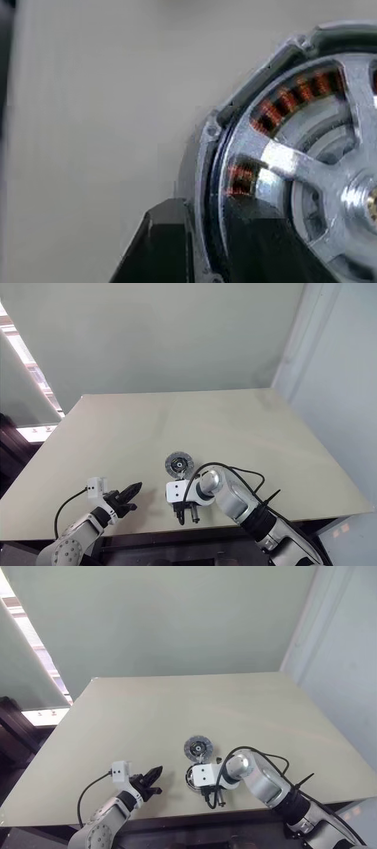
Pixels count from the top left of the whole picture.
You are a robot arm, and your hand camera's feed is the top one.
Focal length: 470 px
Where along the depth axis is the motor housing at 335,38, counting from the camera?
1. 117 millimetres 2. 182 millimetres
1
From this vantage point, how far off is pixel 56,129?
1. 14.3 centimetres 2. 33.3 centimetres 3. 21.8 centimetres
1
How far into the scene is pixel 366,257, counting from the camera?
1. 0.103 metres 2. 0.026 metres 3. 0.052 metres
1
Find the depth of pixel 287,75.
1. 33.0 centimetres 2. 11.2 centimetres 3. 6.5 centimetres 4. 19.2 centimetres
2
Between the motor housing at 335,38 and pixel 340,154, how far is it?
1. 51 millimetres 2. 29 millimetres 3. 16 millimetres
2
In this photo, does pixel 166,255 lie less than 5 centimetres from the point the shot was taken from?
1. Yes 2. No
2
